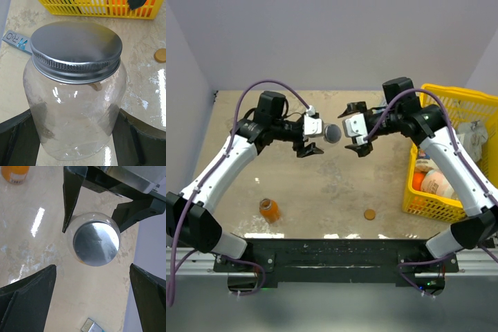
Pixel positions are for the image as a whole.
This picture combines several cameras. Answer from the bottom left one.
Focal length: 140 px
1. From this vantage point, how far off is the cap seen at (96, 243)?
15.4 cm
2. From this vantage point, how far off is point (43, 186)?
47.3 cm
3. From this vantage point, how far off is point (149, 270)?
61.7 cm
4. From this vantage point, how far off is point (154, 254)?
62.4 cm
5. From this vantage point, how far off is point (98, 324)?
54.0 cm
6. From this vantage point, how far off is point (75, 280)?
50.3 cm
